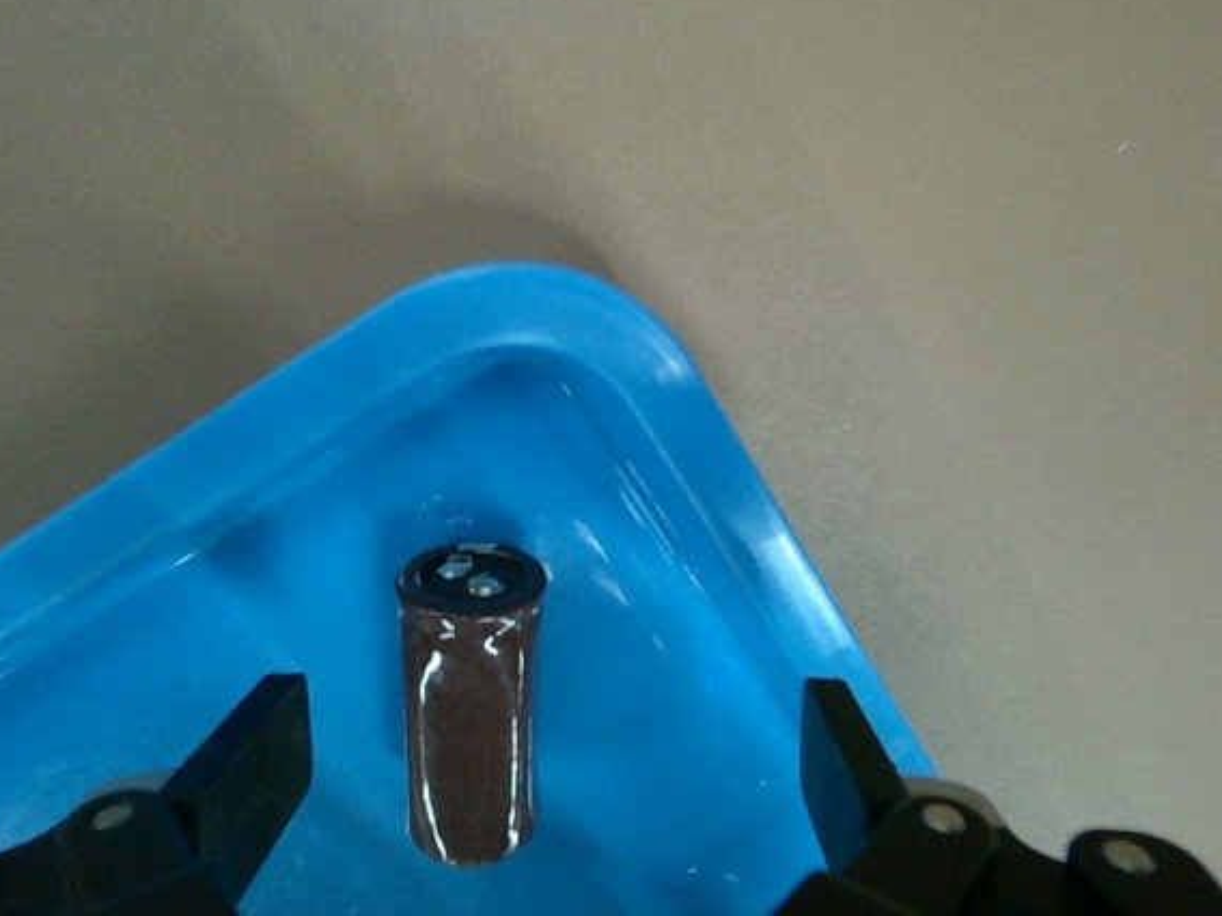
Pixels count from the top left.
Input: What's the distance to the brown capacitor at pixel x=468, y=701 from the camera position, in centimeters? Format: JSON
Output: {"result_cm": 16.4}
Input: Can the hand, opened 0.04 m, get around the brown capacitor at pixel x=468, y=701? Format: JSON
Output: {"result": true}
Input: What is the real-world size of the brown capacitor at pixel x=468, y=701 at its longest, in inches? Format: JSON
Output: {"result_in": 2.7}
